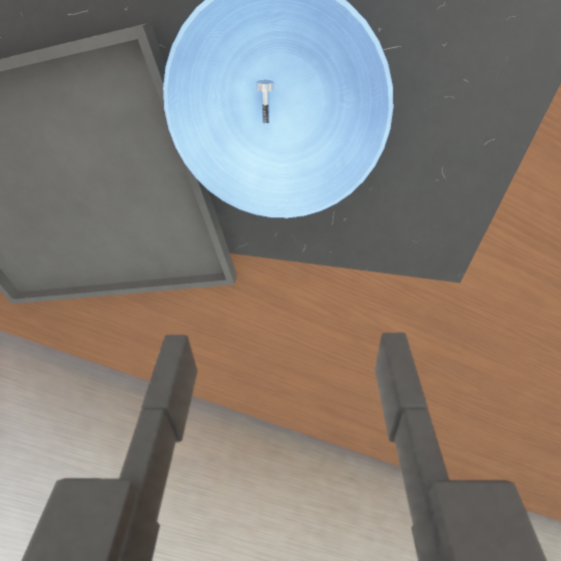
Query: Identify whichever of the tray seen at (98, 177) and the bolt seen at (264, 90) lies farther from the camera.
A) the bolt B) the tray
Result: B
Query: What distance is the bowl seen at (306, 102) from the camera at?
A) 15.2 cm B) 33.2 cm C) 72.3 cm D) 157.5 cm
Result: B
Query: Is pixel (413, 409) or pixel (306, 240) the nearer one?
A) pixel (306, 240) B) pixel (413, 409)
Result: B
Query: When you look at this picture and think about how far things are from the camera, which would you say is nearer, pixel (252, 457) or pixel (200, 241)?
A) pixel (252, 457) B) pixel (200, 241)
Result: B
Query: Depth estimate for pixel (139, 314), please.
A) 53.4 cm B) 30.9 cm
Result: A
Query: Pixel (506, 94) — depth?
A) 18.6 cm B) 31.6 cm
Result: B
